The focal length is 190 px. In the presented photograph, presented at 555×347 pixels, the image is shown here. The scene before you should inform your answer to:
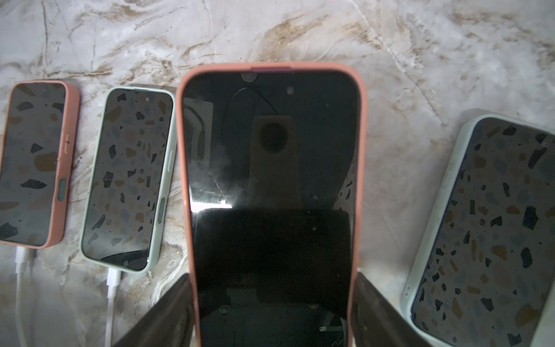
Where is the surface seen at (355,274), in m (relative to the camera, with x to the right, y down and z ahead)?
(0.036, 0.042, 0.085)

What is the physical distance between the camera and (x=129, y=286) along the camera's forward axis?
173 millimetres

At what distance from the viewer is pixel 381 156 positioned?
151 millimetres

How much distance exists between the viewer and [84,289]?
18.0cm

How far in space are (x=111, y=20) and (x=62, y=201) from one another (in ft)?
0.569

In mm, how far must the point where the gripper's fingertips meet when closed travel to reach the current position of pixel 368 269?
90

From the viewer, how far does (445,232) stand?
13.2 centimetres

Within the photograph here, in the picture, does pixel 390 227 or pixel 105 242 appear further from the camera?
pixel 105 242

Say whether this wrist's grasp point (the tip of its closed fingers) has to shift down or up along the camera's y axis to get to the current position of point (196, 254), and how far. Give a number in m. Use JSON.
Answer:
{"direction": "up", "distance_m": 0.017}

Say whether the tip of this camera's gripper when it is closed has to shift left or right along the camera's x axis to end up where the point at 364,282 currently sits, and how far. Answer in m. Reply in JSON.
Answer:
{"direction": "right", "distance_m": 0.039}

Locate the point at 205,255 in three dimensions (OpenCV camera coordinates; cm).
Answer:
(-3.0, 3.4, 8.5)

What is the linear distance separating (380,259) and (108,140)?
247 millimetres

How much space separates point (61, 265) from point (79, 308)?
42mm

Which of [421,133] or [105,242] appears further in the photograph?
[105,242]

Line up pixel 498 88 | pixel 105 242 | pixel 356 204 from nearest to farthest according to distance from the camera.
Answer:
pixel 356 204
pixel 498 88
pixel 105 242

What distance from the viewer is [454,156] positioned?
13.8 centimetres

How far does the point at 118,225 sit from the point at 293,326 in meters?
0.165

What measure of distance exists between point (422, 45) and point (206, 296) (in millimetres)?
217

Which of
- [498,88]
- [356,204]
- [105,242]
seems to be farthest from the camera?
[105,242]

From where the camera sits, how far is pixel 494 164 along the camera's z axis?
13.0 cm

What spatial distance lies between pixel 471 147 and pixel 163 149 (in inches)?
9.14

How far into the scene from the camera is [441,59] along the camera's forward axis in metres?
0.150

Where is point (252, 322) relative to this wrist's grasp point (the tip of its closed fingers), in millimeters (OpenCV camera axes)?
(-10, 14, -6)

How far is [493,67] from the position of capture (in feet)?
0.475

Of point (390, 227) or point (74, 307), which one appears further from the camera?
point (74, 307)

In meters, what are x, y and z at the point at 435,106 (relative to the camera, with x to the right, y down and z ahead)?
(0.124, -0.047, 0.148)

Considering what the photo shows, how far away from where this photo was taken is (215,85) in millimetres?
76
